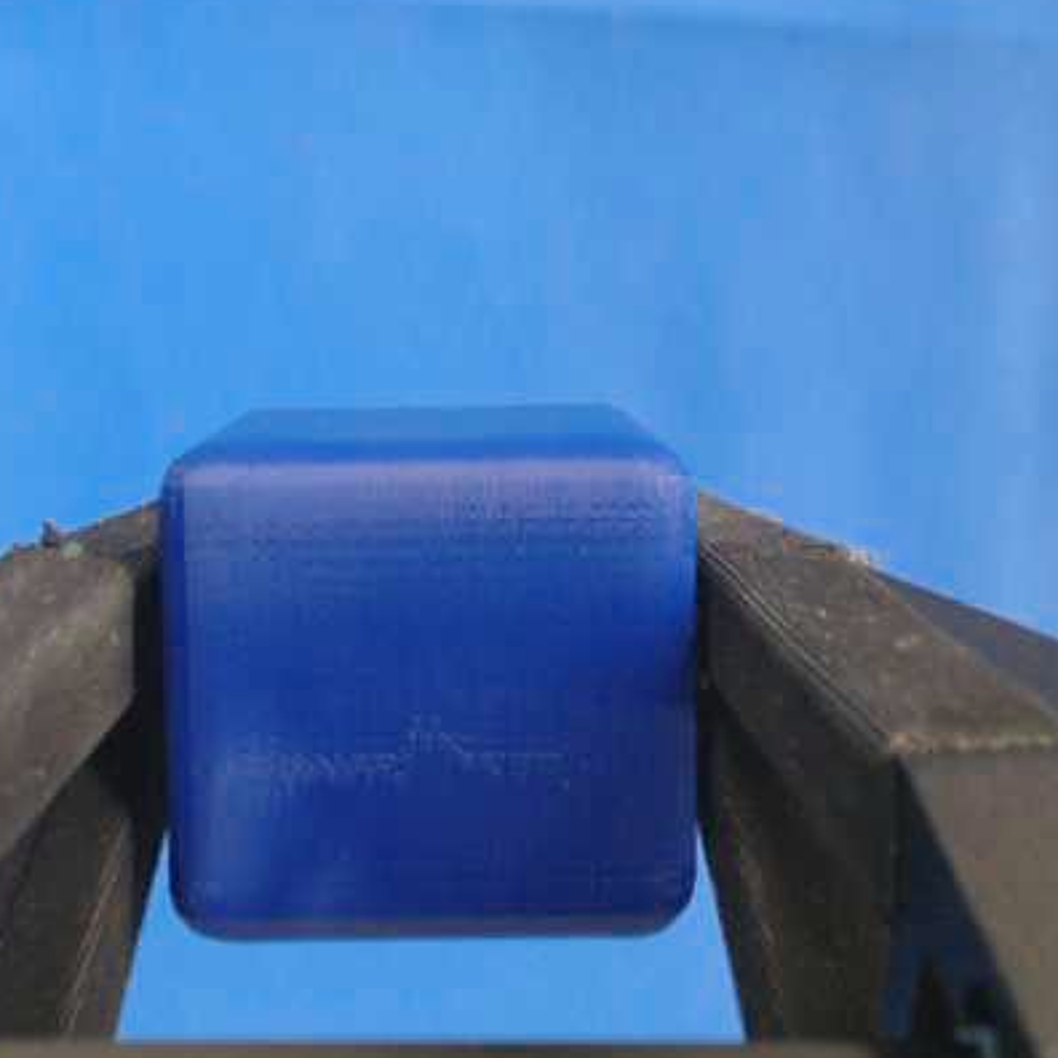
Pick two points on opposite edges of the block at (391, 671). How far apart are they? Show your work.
Physical size ≈ 4.0 cm
Endpoints: (164, 674), (693, 668)
Apparent size = √((693 − 164)² + (674 − 668)²) = 529 px
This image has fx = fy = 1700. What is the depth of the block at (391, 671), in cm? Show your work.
Distance from the camera = focal length × physical size / apparent size = 1700 × 4.0 / 529 = 12.9 cm
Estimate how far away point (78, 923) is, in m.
0.13
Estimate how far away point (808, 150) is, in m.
0.36
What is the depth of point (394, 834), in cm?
13.0
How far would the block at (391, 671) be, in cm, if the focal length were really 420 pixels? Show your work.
Distance from the camera = focal length × physical size / apparent size = 420 × 4.0 / 529 = 3.2 cm
